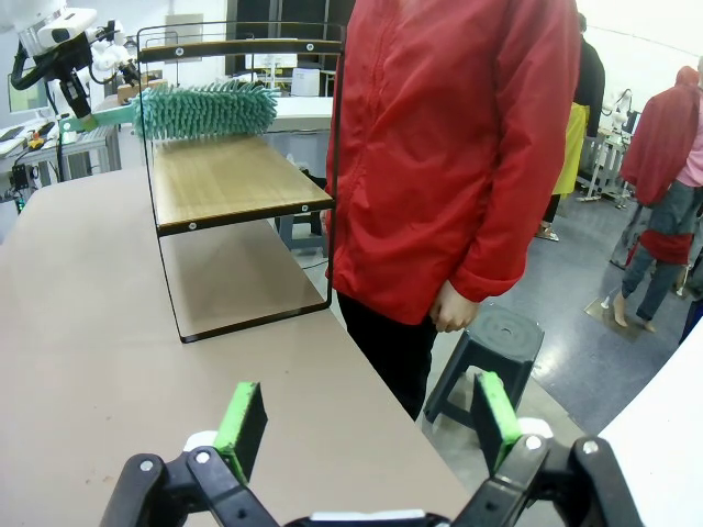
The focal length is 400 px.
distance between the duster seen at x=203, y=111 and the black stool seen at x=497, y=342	103 cm.
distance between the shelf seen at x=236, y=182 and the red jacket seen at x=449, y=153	29 cm.
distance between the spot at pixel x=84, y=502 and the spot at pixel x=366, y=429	29 cm.
